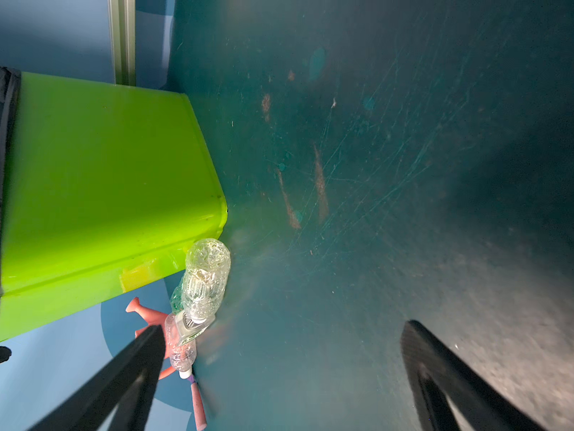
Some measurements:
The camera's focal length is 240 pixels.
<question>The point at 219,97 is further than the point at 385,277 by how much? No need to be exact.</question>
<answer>It's 13 cm deeper.</answer>
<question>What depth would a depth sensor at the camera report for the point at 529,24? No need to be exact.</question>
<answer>9 cm from the camera.</answer>
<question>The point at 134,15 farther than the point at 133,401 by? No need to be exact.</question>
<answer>That's about 21 cm.</answer>
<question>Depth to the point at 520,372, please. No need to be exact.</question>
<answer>Estimated at 12 cm.</answer>
